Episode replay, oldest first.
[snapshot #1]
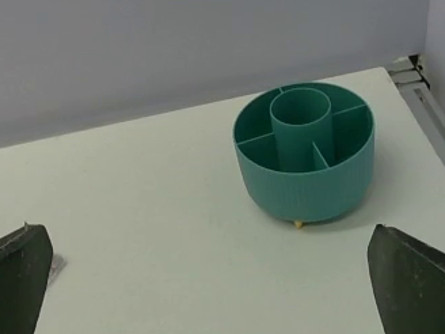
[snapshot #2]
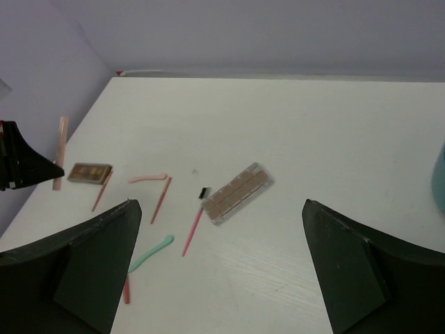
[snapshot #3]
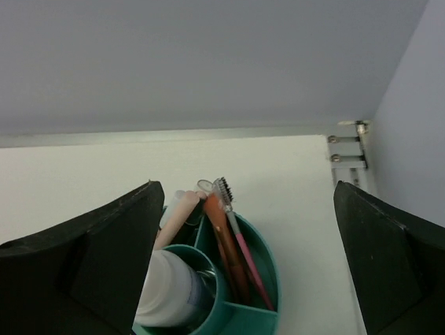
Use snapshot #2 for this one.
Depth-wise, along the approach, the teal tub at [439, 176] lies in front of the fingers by thirteen centimetres.
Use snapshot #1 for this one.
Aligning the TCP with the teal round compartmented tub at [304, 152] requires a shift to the right.
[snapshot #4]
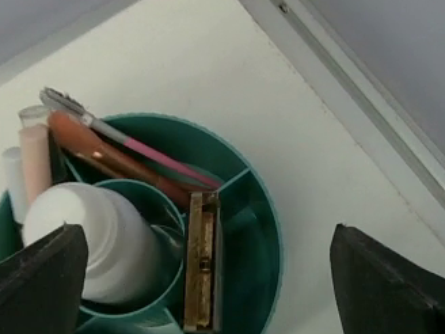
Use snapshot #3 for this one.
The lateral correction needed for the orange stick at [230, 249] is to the left.
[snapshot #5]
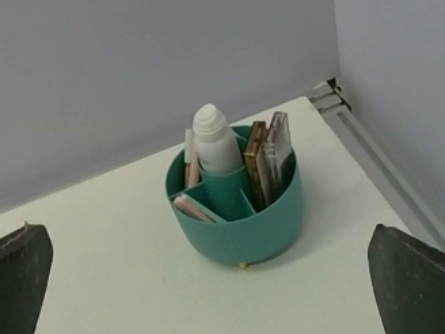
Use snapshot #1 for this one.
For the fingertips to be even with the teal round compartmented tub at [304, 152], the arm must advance twenty-nine centimetres.
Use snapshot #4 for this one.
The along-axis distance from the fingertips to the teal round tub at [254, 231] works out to eight centimetres.
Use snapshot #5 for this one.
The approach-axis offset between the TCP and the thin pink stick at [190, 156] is thirty-one centimetres.
